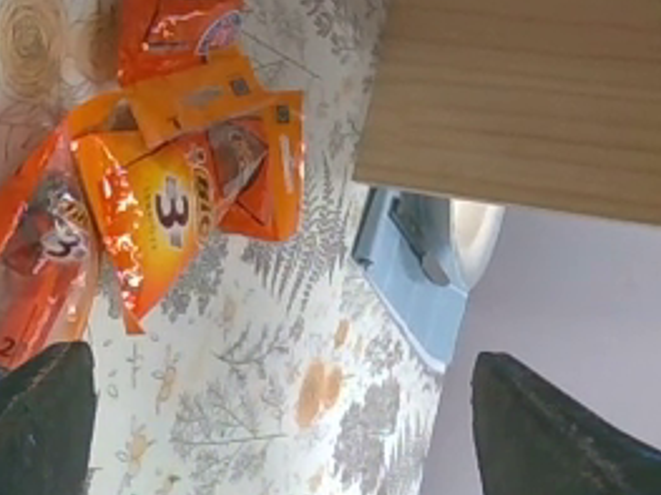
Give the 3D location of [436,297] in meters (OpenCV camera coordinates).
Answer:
(0.094, 0.045, 0.894)

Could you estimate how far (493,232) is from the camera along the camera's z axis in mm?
893

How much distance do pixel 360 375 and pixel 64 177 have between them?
446mm

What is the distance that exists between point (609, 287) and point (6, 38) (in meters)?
0.796

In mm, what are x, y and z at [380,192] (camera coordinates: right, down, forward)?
(34, -38, 686)

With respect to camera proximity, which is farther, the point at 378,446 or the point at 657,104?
the point at 378,446

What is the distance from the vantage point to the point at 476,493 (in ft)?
3.283

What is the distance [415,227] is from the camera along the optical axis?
2.564ft

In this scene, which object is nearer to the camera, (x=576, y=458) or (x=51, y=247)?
(x=576, y=458)

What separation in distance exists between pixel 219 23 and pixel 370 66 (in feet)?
0.898

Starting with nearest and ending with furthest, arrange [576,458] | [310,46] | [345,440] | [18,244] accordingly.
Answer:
1. [576,458]
2. [18,244]
3. [310,46]
4. [345,440]

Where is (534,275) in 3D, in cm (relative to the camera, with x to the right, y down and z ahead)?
(21.0, 2.9, 103.1)

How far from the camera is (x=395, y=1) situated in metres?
0.662

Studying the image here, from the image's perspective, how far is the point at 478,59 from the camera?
63.7cm

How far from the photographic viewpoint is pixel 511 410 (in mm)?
125

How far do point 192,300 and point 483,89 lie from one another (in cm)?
26.2

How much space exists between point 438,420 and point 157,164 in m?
0.717

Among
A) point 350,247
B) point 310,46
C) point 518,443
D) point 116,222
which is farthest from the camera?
point 350,247

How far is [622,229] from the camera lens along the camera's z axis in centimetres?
101.5

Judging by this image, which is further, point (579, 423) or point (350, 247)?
point (350, 247)

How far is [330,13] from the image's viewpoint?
569 mm

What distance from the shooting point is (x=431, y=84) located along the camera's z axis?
64.6 cm

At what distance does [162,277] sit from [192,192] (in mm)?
36
